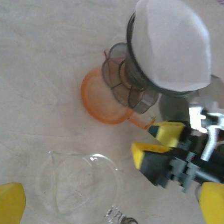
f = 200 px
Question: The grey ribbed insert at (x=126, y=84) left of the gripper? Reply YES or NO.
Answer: NO

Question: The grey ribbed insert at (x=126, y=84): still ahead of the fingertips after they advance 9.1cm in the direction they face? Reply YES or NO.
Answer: YES

